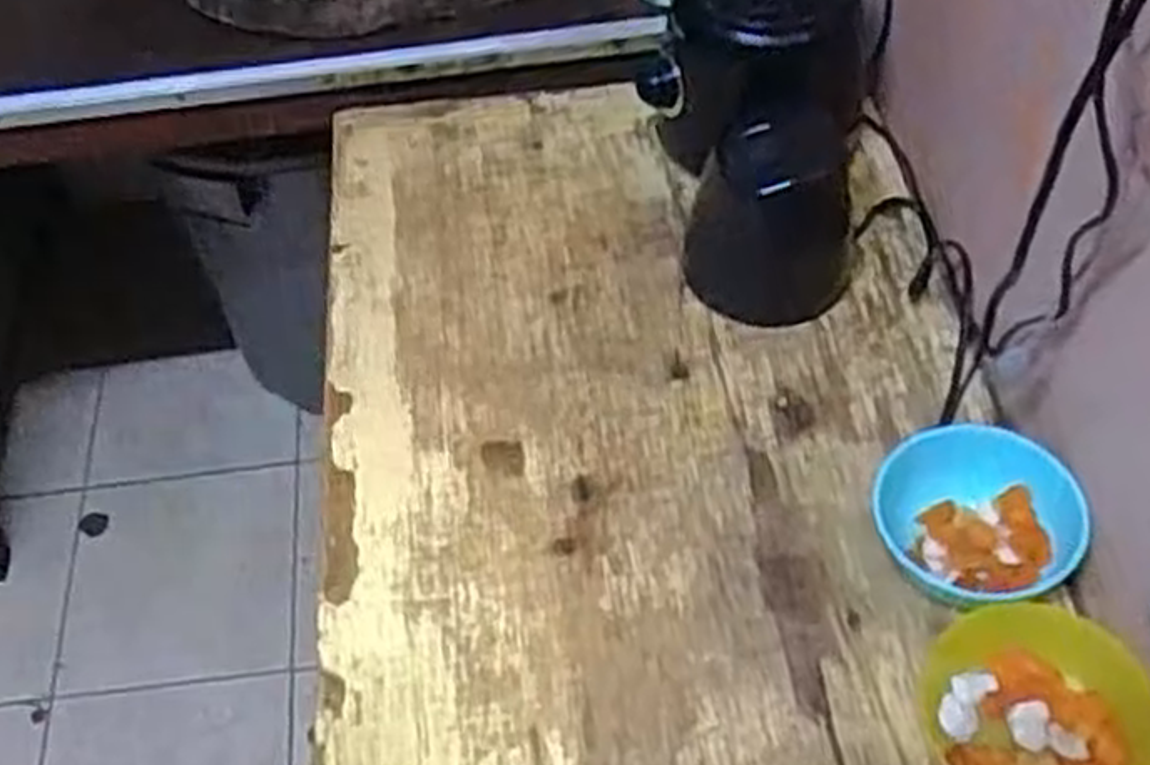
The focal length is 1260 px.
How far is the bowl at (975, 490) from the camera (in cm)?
75.0
